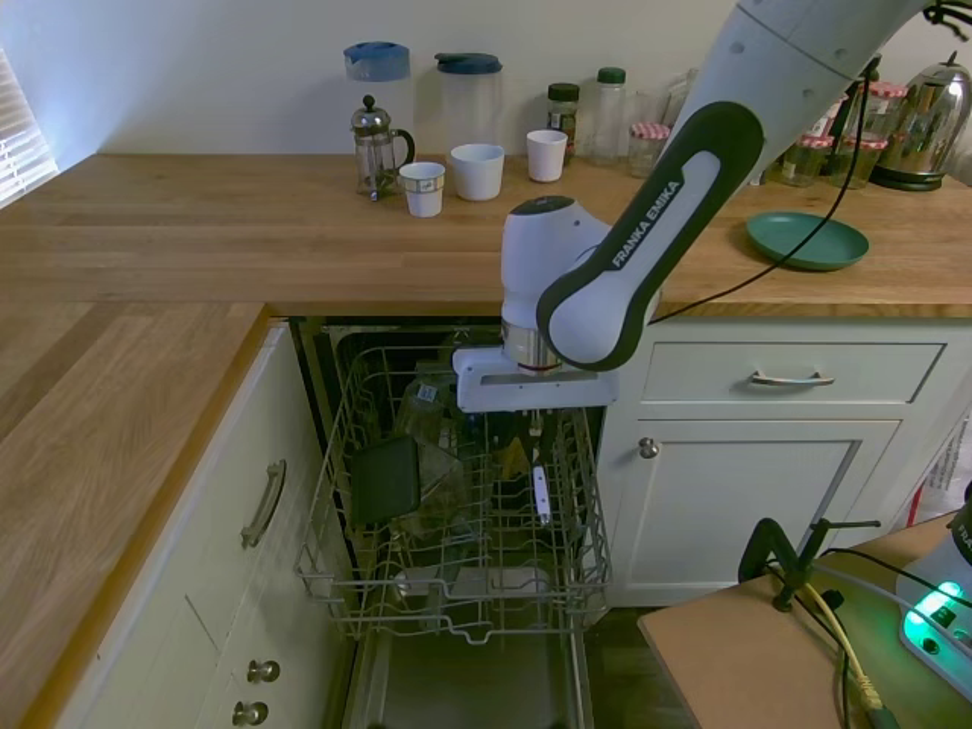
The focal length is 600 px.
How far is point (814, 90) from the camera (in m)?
0.452
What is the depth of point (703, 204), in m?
0.474
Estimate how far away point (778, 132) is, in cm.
46.1
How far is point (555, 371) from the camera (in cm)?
72.3
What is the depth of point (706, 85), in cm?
47.2
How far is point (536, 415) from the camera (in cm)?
76.0
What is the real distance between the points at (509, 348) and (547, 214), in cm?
16.1
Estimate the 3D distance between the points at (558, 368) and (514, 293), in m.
0.115
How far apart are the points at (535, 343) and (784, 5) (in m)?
0.371
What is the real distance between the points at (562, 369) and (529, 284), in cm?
13.0
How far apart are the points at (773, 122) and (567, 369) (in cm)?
34.6
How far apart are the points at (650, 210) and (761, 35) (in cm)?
14.4
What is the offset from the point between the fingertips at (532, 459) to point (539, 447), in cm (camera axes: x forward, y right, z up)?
-2.4, 0.8, 2.0
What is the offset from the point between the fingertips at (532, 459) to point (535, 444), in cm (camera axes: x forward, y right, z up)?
-2.7, 0.2, 2.4
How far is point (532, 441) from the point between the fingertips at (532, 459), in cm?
4.1
